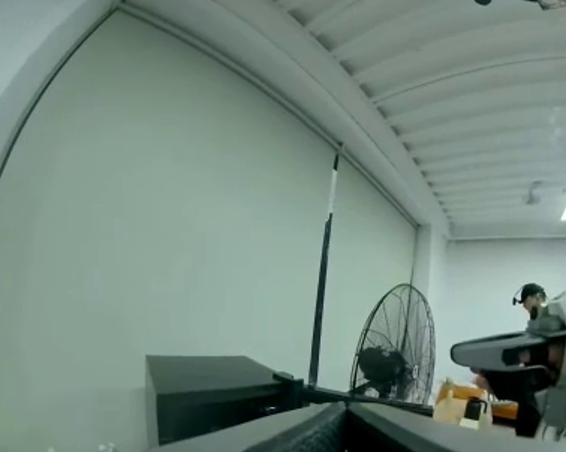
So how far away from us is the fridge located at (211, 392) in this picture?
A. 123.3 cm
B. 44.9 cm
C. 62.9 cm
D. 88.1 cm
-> B. 44.9 cm
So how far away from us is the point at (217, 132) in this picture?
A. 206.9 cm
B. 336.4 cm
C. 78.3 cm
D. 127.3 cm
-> D. 127.3 cm
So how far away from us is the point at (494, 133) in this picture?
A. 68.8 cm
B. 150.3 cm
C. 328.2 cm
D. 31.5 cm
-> B. 150.3 cm
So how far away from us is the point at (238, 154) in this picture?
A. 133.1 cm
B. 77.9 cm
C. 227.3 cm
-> A. 133.1 cm
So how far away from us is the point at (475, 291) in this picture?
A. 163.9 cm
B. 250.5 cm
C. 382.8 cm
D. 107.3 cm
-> B. 250.5 cm
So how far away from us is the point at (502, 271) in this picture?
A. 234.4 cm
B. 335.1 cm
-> A. 234.4 cm
